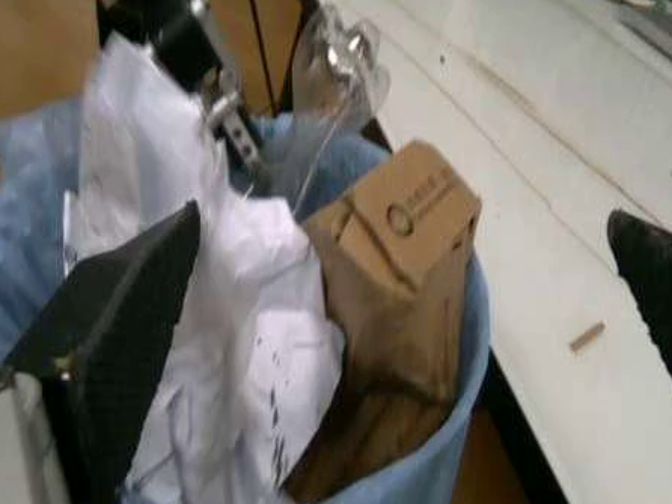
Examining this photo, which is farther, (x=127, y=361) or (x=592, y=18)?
(x=592, y=18)

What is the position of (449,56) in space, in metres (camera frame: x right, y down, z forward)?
(0.125, -0.161, 0.522)

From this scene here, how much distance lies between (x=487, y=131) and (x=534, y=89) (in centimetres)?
12.0

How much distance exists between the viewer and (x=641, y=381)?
284 mm

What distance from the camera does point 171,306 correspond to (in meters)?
0.106

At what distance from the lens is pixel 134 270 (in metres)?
0.091

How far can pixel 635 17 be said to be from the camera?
0.731 meters

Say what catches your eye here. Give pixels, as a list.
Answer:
- cardboard (394, 280)

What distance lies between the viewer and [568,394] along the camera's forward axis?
0.879 ft

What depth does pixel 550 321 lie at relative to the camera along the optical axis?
0.986ft

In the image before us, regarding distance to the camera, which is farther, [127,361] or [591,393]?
[591,393]

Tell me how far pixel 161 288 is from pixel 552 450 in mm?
215

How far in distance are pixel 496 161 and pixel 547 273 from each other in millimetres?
103

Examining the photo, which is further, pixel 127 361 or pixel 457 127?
pixel 457 127

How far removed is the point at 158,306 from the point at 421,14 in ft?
1.816

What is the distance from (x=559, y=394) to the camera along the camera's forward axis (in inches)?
10.49

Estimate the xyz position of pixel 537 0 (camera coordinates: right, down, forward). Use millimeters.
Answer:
(312, -293, 727)

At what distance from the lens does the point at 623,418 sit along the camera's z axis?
0.264 meters
